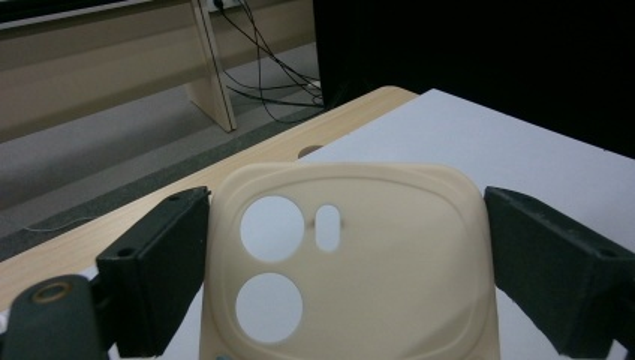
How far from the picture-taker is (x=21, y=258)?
36.3 cm

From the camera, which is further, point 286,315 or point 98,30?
point 98,30

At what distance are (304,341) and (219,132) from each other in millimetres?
1770

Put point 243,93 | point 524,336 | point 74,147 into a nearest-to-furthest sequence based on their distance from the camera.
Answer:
point 524,336 → point 74,147 → point 243,93

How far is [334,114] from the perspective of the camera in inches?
21.51

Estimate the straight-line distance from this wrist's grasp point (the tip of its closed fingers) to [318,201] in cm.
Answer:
2.8

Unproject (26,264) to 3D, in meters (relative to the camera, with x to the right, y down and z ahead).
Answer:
(-0.321, 0.093, 0.355)

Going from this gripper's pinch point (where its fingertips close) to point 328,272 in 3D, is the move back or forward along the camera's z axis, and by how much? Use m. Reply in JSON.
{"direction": "back", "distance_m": 0.029}

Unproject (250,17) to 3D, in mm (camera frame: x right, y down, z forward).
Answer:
(-297, -729, 1447)

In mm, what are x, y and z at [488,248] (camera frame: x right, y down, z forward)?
(46, 18, 87)

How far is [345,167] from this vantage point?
3.49 inches

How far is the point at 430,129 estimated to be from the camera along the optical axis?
45.8cm

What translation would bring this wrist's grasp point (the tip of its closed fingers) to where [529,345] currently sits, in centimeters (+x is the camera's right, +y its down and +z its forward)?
(14.8, 11.5, 12.5)

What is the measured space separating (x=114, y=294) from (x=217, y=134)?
1769 mm

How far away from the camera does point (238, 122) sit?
1.81 metres

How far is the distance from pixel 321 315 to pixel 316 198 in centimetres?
3.0

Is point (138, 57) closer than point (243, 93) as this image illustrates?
Yes

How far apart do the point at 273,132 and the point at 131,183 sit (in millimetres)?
711

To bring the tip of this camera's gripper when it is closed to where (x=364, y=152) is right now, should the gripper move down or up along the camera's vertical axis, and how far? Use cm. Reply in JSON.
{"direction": "up", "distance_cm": 4.5}

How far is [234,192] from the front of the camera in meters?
0.09

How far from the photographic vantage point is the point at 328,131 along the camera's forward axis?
50.8cm

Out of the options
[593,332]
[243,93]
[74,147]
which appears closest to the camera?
[593,332]

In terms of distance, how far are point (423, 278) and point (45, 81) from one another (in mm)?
1574

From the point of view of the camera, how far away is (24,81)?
3.824ft

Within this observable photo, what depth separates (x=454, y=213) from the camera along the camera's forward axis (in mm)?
87

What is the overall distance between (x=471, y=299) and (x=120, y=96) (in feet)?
5.29
